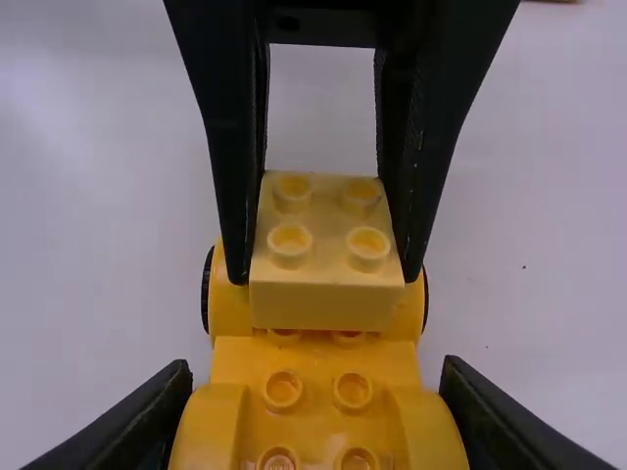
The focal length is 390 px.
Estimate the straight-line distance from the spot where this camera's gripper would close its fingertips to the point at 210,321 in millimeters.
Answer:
32

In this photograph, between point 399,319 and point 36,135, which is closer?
point 399,319

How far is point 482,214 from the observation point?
0.16 meters

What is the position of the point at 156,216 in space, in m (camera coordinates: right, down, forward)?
(-0.063, -0.009, 0.153)

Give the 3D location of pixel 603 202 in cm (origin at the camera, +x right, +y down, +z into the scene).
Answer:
(13.2, -1.7, 17.4)

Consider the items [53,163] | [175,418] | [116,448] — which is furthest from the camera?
[53,163]

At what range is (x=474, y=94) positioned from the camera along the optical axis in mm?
74

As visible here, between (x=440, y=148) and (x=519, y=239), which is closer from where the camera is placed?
(x=440, y=148)

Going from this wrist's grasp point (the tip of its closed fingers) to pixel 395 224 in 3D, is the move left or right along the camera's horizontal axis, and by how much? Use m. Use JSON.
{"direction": "right", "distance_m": 0.018}

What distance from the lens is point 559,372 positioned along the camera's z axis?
11.9 centimetres

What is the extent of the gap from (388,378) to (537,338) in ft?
0.21

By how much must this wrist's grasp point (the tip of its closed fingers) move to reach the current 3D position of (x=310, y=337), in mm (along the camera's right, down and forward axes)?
(-2, -10, 4)

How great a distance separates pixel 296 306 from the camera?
8.7cm

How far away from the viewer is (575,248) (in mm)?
154

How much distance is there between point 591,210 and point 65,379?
0.21 metres

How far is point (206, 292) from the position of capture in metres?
0.10

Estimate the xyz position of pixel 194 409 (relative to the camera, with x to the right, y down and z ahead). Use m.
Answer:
(-0.025, 0.035, 0.078)

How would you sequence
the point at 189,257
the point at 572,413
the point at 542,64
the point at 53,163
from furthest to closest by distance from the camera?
the point at 542,64 > the point at 53,163 > the point at 189,257 > the point at 572,413

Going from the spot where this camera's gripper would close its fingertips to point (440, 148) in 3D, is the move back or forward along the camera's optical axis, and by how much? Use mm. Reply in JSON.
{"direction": "back", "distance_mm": 17}

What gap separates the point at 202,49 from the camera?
0.07m

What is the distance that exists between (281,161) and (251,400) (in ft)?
0.39

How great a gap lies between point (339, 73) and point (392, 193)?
168 millimetres

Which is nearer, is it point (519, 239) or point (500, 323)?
point (500, 323)

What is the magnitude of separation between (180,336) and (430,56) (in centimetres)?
10.3

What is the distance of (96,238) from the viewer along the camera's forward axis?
144mm

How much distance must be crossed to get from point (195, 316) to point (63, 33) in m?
0.25

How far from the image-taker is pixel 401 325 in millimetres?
99
